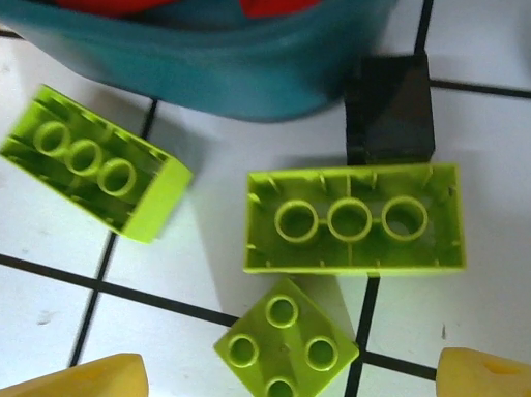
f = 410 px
In this photo, the way the lime green lego located at 122,180 must go, left or right, to reach the green brick located at 380,219 is right.
The vertical direction in the image that takes the gripper away from the green brick located at 380,219 is down.
